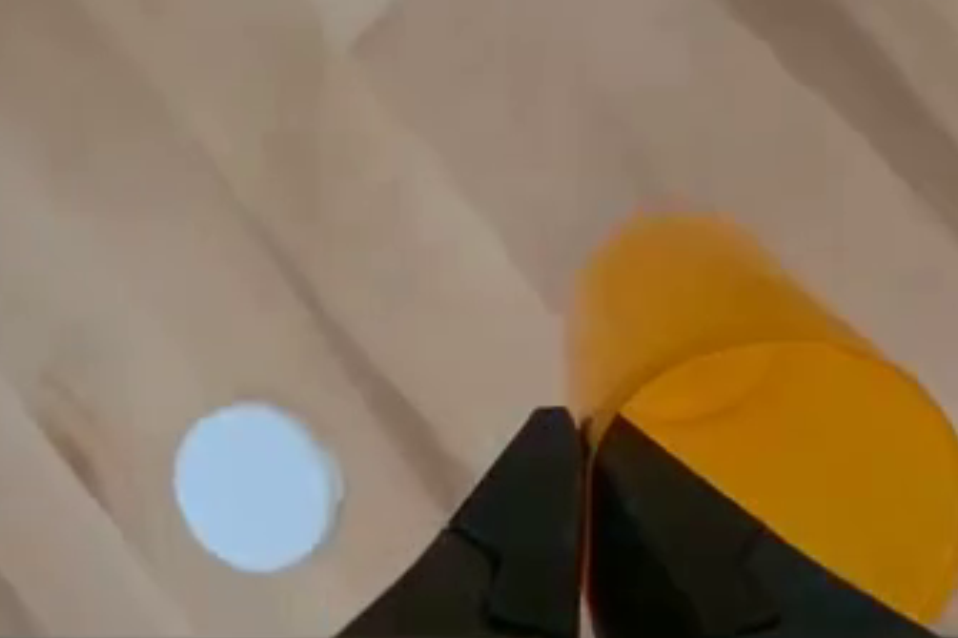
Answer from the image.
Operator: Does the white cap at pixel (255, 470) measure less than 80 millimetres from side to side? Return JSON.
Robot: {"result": true}
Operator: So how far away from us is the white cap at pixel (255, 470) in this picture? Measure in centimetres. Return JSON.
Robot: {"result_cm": 24.9}
